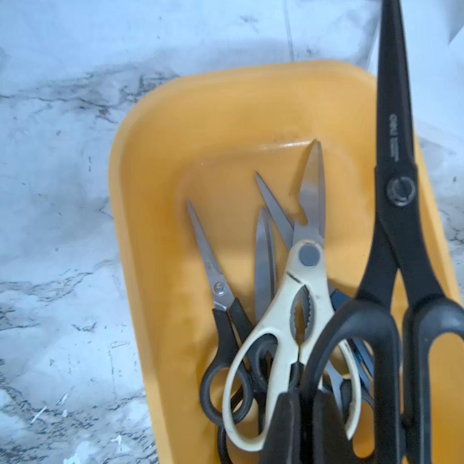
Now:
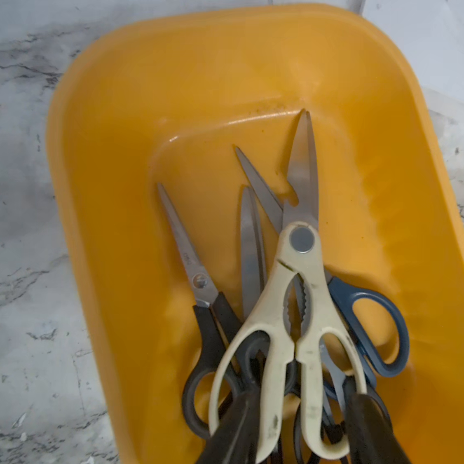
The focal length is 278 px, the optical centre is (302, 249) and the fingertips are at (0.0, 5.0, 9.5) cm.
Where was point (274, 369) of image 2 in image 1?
[280, 369]
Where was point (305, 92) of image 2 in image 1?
[317, 126]
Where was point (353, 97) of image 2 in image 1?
[359, 132]
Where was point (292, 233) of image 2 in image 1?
[301, 249]
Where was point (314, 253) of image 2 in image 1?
[319, 267]
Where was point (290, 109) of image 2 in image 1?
[304, 140]
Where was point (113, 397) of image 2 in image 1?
[150, 385]
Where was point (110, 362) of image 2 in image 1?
[147, 354]
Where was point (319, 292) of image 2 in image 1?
[322, 303]
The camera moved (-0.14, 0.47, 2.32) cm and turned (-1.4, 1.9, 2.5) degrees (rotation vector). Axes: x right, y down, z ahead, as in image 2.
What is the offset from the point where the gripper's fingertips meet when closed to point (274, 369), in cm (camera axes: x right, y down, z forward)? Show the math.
Match in image 1: (280, 369)
Lens distortion: small
Corrected for the turn = (280, 369) rotated by (1.4, -1.9, -2.5) degrees = (276, 362)
Shift in y = 362 - 369 = -7 px, too small to triangulate
Depth by eye: about 14.7 cm
Right of the camera: about -1.5 cm
Down from the camera: about 6.0 cm
Offset = (right, down, depth) - fingertips = (-1.5, 6.0, 14.7) - (0.0, 5.0, 9.5) = (-1.5, 1.0, 5.2) cm
Would the fingertips close on that exact spot? no
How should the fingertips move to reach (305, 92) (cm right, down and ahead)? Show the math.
Match in image 1: (317, 126)
Lens distortion: small
Corrected for the turn = (317, 126) rotated by (1.4, -1.9, -2.5) degrees = (302, 118)
Shift in y = 118 - 92 = 26 px
Pixels from centre = 118 - 249 = -131 px
Depth = (focal length * move down - pixels from centre * move ahead) / shift = (278 * 0.47 - (-131) * 2.32) / 26 = (130.66 - (-303.92)) / 26 = 434.58 / 26 = 16.7 cm
Right of the camera: about 0.2 cm
Down from the camera: about -8.8 cm
Offset = (right, down, depth) - fingertips = (0.2, -8.8, 16.7) - (0.0, 5.0, 9.5) = (0.2, -13.8, 7.2) cm
Would the fingertips close on that exact spot? no
